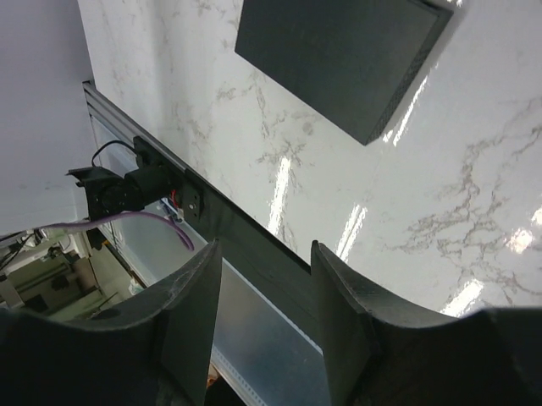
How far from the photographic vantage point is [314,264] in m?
0.137

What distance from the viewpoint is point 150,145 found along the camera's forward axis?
57.8 centimetres

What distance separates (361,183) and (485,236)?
0.354 feet

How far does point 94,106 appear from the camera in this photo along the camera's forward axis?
0.704 metres

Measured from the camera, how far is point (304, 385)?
1.815 ft

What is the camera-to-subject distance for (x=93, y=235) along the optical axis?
141.3 cm

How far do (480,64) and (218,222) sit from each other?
40.2cm

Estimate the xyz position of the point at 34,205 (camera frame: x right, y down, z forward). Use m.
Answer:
(-0.305, 0.003, 0.426)

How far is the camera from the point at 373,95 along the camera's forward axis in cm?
23.8

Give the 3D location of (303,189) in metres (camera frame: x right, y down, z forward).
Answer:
(0.038, -0.016, 0.366)

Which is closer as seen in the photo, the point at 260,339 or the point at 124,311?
the point at 124,311

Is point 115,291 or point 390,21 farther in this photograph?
point 115,291

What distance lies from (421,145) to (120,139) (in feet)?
1.955

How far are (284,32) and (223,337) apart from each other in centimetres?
64.9

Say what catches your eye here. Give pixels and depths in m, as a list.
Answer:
- plain black switch [339,52]: 0.242 m

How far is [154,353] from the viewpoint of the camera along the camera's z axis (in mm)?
63

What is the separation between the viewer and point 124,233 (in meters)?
0.935

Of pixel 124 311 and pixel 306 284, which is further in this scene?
pixel 306 284
